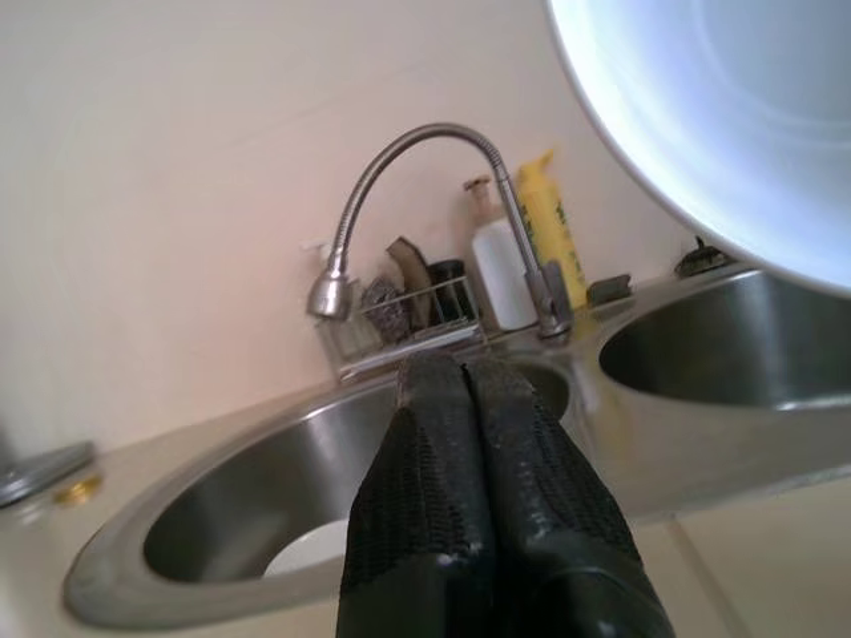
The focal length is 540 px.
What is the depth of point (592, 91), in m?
0.14
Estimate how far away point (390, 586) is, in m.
0.06
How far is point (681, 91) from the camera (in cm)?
14.6
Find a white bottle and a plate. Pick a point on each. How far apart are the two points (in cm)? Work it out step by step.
White bottle: at (500, 266), depth ≈ 64.1 cm
Plate: at (720, 99), depth ≈ 14.4 cm
Gap across the image ≈ 0.8 cm
Depth gap = 64.1 − 14.4 = 49.7 cm
Total distance = √(gap across the image² + depth gap²) = √(0.8² + 49.7²) = 49.7 cm
